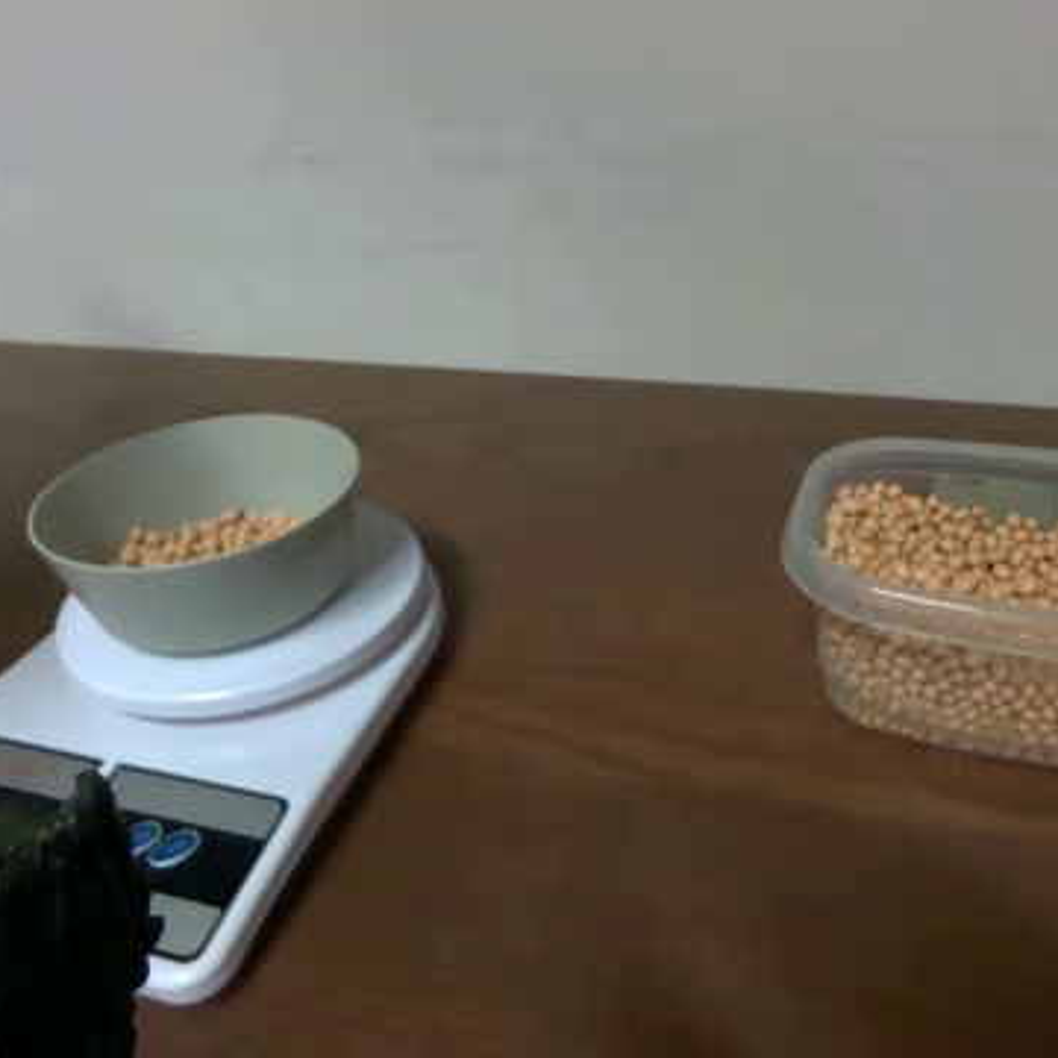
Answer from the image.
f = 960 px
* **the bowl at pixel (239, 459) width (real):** 9.9 cm
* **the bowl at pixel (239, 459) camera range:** 40.9 cm
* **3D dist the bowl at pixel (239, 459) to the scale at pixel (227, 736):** 13.2 cm
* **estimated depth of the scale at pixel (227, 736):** 32.9 cm
